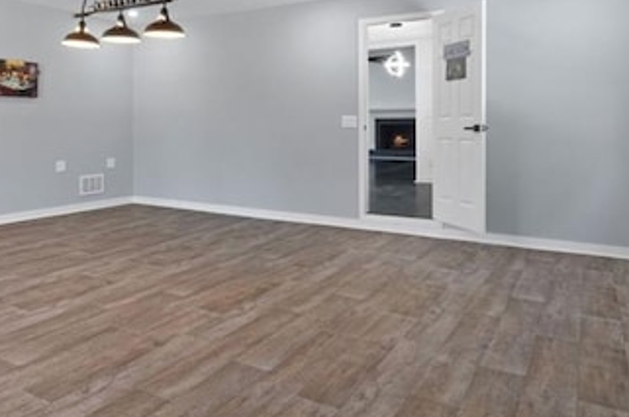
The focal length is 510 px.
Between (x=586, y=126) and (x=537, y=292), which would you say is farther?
(x=586, y=126)

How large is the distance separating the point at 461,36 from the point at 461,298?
2394 millimetres

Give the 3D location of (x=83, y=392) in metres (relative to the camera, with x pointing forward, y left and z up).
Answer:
(2.24, 1.01, -0.78)

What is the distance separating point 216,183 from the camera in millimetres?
6688

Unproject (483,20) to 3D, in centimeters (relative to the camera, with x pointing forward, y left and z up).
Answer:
(433, -142, 163)

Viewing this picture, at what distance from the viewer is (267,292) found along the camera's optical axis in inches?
142

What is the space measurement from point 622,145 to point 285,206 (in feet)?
11.4

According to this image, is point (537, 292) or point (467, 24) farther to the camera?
point (467, 24)

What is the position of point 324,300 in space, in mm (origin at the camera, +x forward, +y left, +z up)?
(3511, -37, -575)

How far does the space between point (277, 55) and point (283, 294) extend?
3489 millimetres

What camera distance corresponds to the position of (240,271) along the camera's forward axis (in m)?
4.10

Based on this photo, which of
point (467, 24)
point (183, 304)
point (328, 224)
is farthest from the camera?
point (328, 224)

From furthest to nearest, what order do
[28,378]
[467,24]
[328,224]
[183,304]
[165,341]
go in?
[328,224] → [467,24] → [183,304] → [165,341] → [28,378]

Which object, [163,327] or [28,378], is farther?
[163,327]

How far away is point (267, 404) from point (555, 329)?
1782 millimetres

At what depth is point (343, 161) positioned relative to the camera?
19.2ft

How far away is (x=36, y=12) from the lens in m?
5.58

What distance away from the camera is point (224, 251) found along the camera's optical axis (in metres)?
4.71

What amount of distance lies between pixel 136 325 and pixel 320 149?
3.48 meters

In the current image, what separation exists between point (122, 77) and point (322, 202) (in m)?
3.46

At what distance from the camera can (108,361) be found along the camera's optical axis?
2532 millimetres

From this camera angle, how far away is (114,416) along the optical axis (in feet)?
6.86

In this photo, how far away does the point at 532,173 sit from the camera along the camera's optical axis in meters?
4.96
